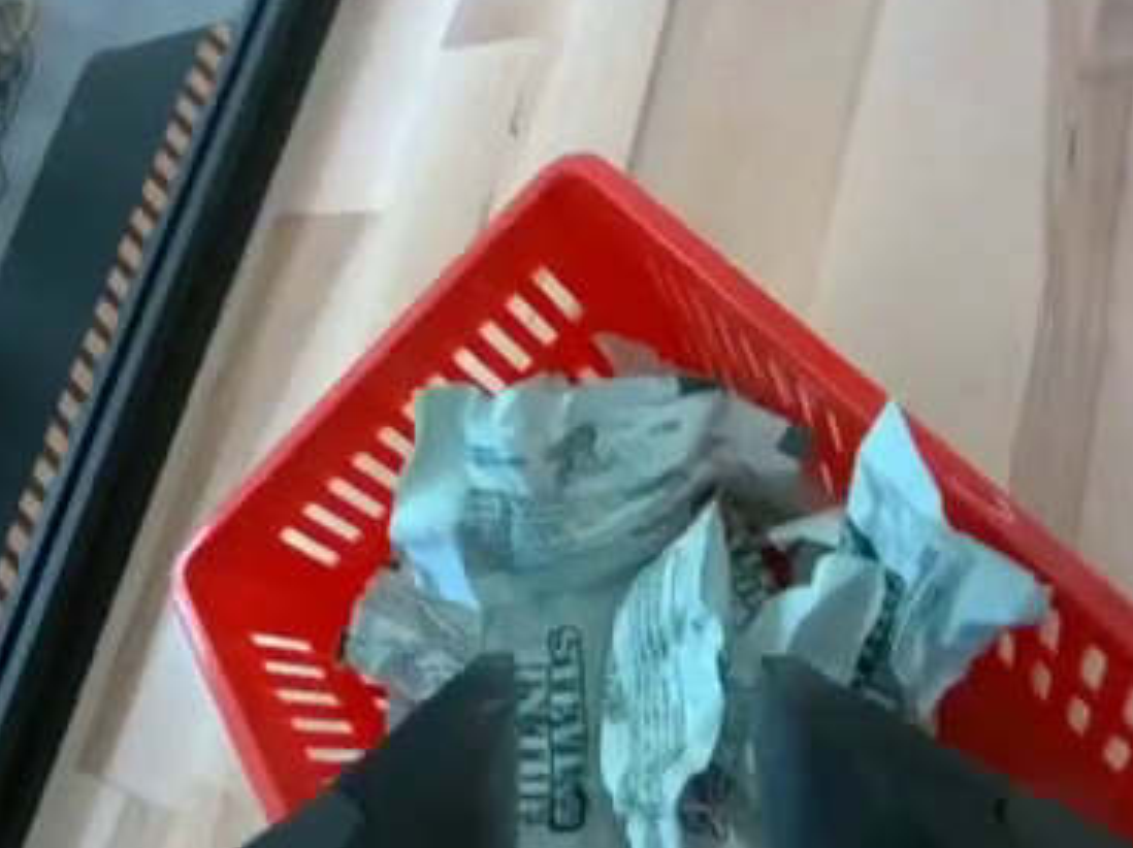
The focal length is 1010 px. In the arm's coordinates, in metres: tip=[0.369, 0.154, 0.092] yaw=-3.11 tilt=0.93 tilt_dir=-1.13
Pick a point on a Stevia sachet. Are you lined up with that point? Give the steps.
Stevia sachet: pixel (667, 728)
Spot straight below the gripper: (710, 744)
Offset right in the picture: about -0.007 m
Offset up in the picture: about 0.003 m
Picture right, in the arm's axes = (cos(yaw), sin(yaw)) = (cos(-3.11), sin(-3.11)) = (-1.000, -0.032)
Picture up, in the arm's axes = (-sin(yaw), cos(yaw)) = (0.032, -1.000)
Move = offset right * picture right + offset up * picture up = -0.007 * (-1.000, -0.032) + 0.003 * (0.032, -1.000) = (0.007, -0.003) m
Target = tip + move = (0.369, 0.154) + (0.007, -0.003) = (0.376, 0.151) m
Length of the move = sqrt(0.007^2 + (-0.003)^2) = 0.008 m
Lined up (within 0.02 m)? 0.008 < 0.02, so yes
